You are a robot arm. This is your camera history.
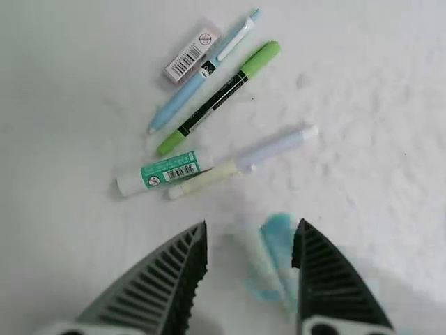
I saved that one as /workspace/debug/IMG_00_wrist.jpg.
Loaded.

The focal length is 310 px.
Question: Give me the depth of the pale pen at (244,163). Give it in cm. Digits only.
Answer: 27.8

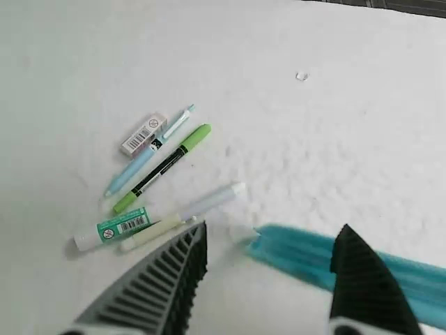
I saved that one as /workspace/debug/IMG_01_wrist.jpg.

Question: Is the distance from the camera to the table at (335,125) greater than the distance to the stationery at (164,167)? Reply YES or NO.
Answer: YES

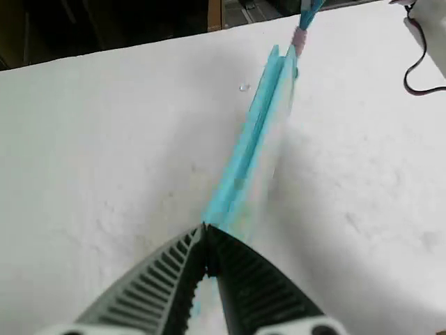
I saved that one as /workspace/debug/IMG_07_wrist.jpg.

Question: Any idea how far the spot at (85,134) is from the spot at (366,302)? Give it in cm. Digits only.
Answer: 38.6

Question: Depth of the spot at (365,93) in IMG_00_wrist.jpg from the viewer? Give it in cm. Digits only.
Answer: 28.4

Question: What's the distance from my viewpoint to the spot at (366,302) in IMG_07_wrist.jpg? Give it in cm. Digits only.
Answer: 30.7

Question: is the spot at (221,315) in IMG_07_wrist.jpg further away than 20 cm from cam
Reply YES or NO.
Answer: YES

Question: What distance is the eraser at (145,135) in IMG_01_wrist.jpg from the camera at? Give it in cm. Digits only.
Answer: 35.0

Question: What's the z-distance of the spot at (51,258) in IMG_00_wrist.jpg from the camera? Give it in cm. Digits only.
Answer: 27.8

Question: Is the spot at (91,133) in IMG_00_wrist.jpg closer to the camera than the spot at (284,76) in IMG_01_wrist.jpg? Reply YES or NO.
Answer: YES

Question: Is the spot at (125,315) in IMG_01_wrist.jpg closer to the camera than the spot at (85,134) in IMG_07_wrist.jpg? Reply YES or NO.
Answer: YES

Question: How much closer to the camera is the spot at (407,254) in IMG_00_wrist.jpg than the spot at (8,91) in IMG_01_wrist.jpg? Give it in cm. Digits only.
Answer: 8.2

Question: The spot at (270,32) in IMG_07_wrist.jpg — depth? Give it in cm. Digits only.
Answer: 53.4

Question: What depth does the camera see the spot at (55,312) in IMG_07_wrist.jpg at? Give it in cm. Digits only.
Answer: 30.5

